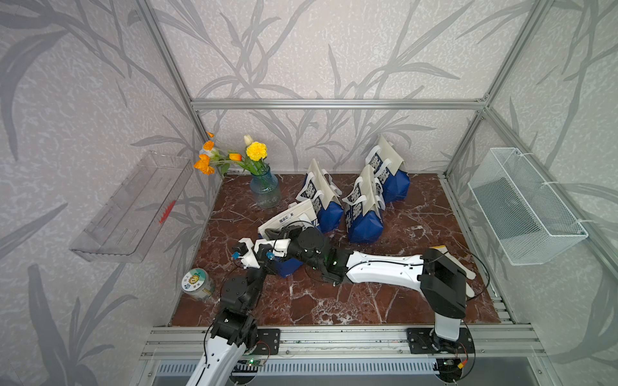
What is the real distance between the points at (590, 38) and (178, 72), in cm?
124.0
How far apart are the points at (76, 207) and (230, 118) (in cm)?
62.2
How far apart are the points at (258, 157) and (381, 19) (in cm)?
61.3
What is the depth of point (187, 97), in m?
0.926
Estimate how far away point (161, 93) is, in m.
0.824
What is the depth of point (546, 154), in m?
0.732
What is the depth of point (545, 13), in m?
0.717
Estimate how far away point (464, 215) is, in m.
1.122
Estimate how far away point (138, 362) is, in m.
0.724
